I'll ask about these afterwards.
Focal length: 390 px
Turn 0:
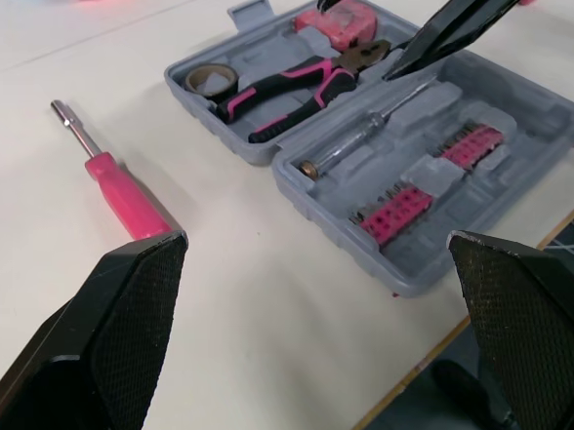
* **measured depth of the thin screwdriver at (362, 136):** 262 mm
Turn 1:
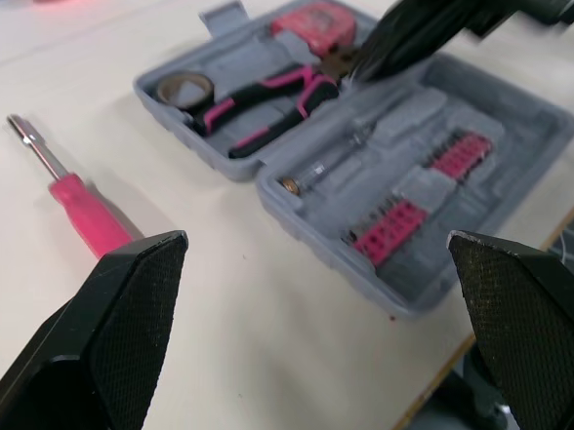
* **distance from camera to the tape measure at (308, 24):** 317 mm
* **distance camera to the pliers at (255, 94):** 273 mm
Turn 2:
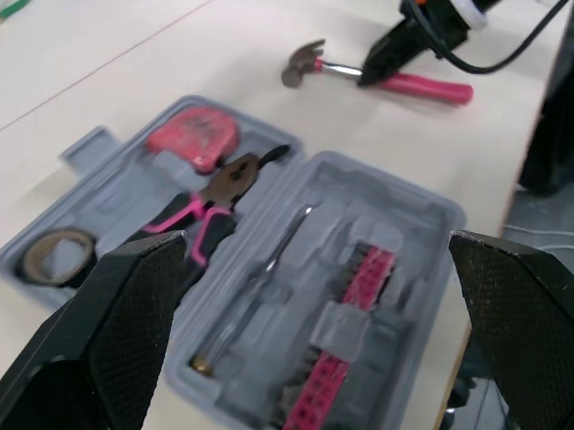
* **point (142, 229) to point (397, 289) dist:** 167 mm
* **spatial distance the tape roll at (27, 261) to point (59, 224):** 30 mm
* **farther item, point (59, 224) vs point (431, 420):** Point (59, 224)
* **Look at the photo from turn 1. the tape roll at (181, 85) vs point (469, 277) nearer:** Point (469, 277)
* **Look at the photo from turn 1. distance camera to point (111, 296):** 64 mm
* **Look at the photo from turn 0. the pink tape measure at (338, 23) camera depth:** 326 mm
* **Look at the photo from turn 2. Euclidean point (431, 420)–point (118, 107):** 338 mm
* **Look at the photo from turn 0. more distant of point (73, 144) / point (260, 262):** Point (73, 144)
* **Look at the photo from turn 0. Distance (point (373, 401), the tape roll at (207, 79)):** 256 mm
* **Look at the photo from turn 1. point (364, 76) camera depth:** 219 mm
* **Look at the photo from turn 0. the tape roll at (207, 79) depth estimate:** 307 mm
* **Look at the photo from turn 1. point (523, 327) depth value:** 72 mm
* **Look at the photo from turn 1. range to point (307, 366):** 182 mm
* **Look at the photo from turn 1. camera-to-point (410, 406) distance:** 174 mm
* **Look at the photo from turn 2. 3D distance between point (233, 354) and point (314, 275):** 69 mm
